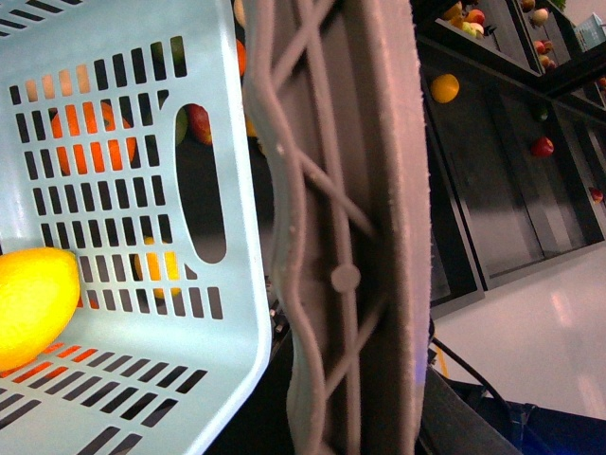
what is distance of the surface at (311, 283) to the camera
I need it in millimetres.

About 71 mm.

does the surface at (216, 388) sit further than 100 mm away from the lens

yes

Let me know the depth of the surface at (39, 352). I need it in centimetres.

It's about 25.9 cm away.

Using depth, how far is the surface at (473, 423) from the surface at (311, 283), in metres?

The distance is about 0.037 m.

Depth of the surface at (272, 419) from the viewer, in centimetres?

Roughly 6.7 cm from the viewpoint.

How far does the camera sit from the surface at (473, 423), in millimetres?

The depth is 65 mm.

